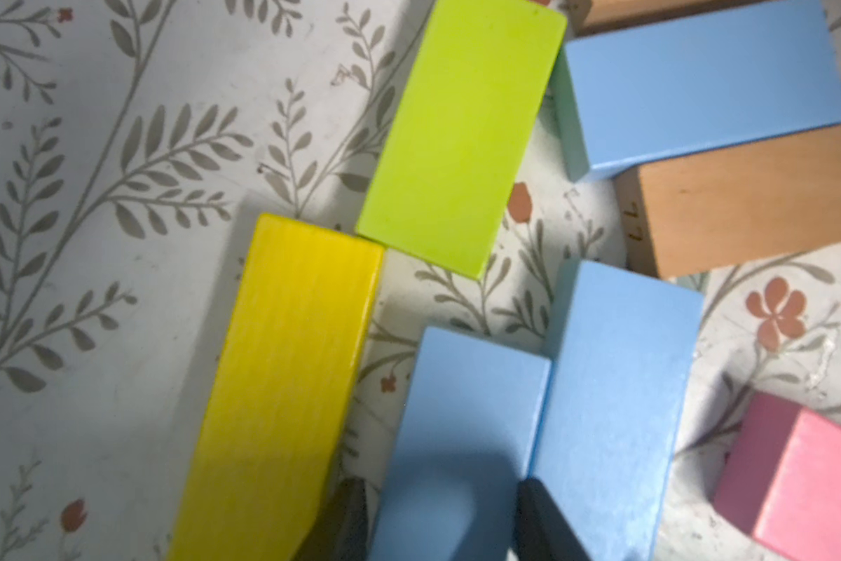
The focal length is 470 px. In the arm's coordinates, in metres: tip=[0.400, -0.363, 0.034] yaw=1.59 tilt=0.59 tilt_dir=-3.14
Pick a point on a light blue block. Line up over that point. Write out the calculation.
Light blue block: pixel (457, 418)
Where the gripper would land: (437, 490)
Gap right in the image ≈ 0.004 m
Gap up in the image ≈ 0.014 m
Image right, in the arm's axes = (cos(yaw), sin(yaw)) = (cos(1.59), sin(1.59)) = (-0.019, 1.000)
Image up, in the arm's axes = (-sin(yaw), cos(yaw)) = (-1.000, -0.019)
Move = gap right × image right + gap up × image up = 0.004 × (-0.019, 1.000) + 0.014 × (-1.000, -0.019) = (-0.014, 0.004) m
Goal = tip + move = (0.400, -0.363) + (-0.014, 0.004) = (0.386, -0.359) m
Length of the move = √((-0.014)² + 0.004²) = 0.015 m
Lined up to begin with (within 0.02 m)? 0.015 < 0.02, so yes
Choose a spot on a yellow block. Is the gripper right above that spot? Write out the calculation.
Yellow block: pixel (285, 383)
Where the gripper would land: (437, 490)
Gap right in the image ≈ -0.033 m
Gap up in the image ≈ 0.021 m
Image right, in the arm's axes = (cos(yaw), sin(yaw)) = (cos(1.59), sin(1.59)) = (-0.019, 1.000)
Image up, in the arm's axes = (-sin(yaw), cos(yaw)) = (-1.000, -0.019)
Move = gap right × image right + gap up × image up = -0.033 × (-0.019, 1.000) + 0.021 × (-1.000, -0.019) = (-0.020, -0.033) m
Goal = tip + move = (0.400, -0.363) + (-0.020, -0.033) = (0.380, -0.396) m
Length of the move = √((-0.020)² + (-0.033)²) = 0.039 m
Lined up (within 0.02 m)? 0.039 ≥ 0.02, so no
